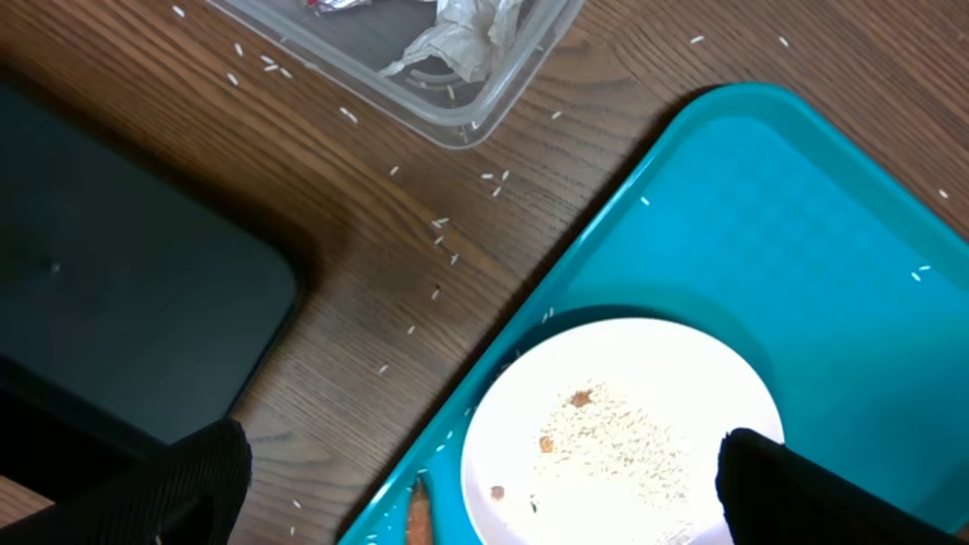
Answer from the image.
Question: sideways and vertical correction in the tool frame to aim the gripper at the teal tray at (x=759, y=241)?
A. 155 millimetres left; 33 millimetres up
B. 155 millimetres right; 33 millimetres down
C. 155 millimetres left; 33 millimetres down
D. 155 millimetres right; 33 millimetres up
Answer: B

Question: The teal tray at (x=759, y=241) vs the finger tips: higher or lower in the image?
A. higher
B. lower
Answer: A

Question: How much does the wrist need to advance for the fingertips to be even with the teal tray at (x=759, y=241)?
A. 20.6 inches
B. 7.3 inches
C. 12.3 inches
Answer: B

